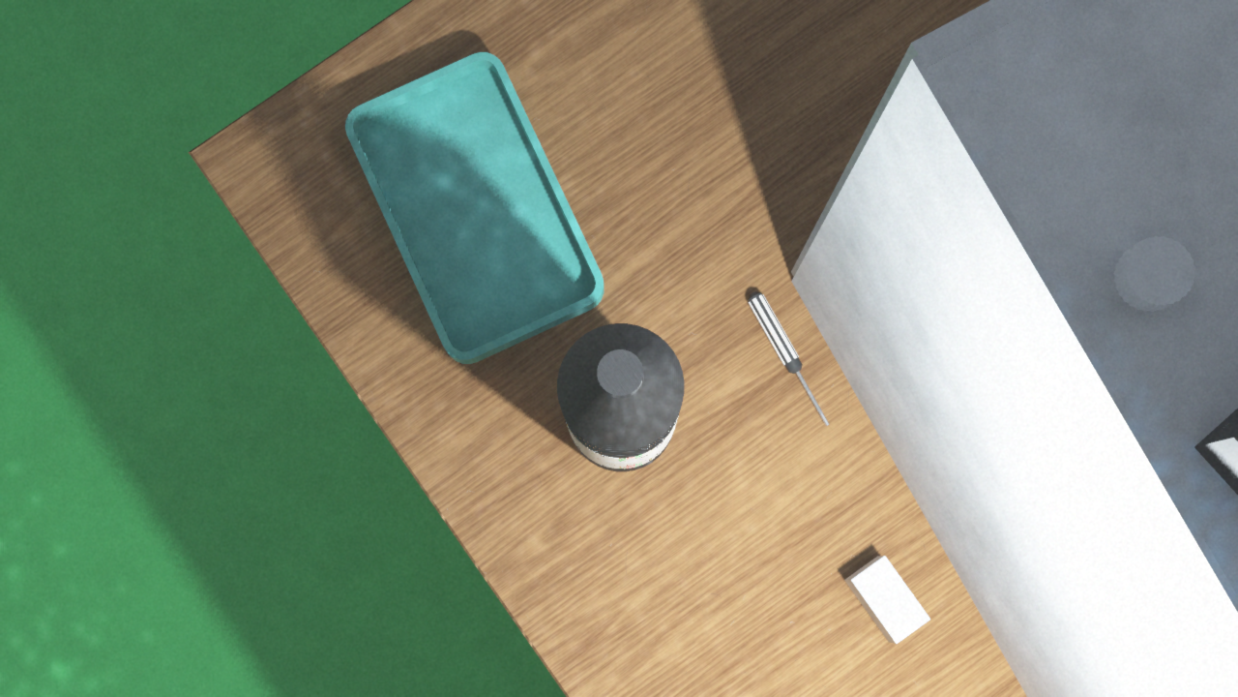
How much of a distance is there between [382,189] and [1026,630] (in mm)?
627

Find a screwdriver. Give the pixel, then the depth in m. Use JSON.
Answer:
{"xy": [780, 341], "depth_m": 1.424}

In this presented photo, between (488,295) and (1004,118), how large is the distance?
2.231 ft

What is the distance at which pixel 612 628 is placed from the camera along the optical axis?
4.615 ft

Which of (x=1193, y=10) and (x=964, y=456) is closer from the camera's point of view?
(x=1193, y=10)

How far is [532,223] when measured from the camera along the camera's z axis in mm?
1449

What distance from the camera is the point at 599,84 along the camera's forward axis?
4.815 ft

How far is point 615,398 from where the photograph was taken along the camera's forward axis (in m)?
1.137

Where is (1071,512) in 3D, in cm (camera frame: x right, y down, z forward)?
(25.5, 9.3, 98.3)

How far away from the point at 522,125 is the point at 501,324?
16.6cm

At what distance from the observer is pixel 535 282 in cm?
144.2

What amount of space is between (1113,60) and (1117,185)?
61mm

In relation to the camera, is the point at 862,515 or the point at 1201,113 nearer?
the point at 1201,113

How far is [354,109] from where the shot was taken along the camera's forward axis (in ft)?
4.715

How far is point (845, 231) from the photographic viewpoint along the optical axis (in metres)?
1.159

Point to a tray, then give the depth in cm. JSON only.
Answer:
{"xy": [475, 208], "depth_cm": 145.1}

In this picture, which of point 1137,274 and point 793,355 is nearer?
point 1137,274

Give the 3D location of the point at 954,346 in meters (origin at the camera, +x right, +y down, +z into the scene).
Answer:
(0.200, -0.001, 1.041)

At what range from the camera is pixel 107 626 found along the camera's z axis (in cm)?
226.1
